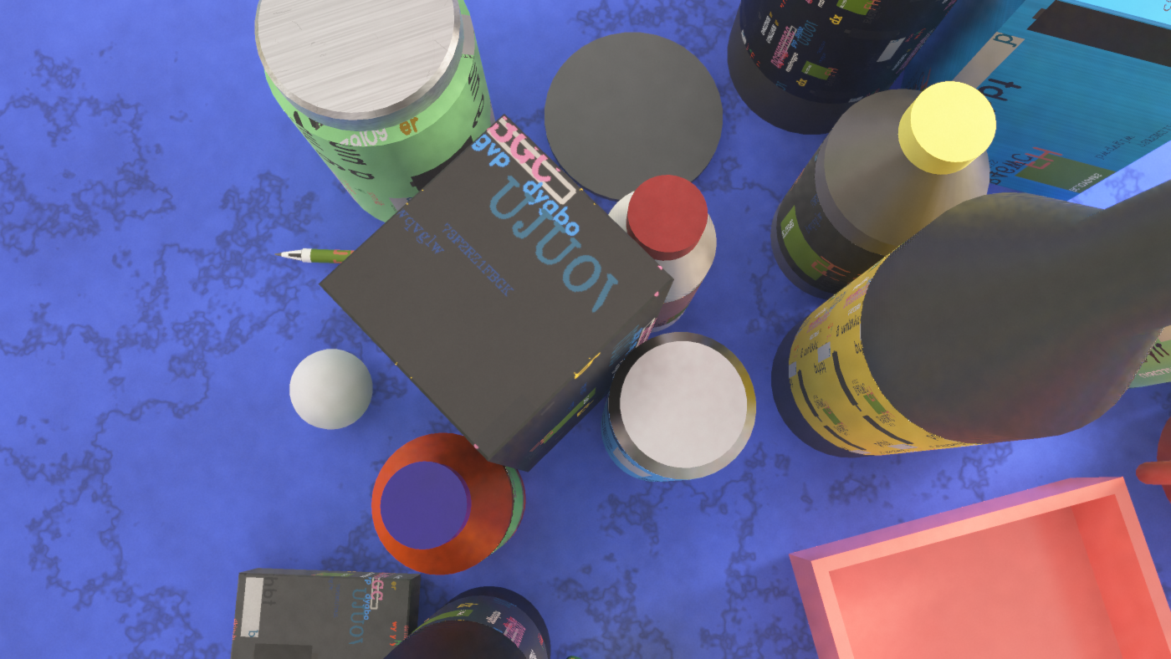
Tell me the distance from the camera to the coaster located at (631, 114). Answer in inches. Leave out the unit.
18.9
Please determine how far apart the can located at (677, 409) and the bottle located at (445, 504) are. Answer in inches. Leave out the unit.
3.5
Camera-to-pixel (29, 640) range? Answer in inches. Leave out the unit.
17.3
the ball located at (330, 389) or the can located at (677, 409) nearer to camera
can
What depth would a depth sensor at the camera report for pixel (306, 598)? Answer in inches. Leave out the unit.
16.4
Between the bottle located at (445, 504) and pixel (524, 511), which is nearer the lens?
bottle located at (445, 504)
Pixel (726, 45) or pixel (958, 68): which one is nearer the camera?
pixel (958, 68)
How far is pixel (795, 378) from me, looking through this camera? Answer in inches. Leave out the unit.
16.1
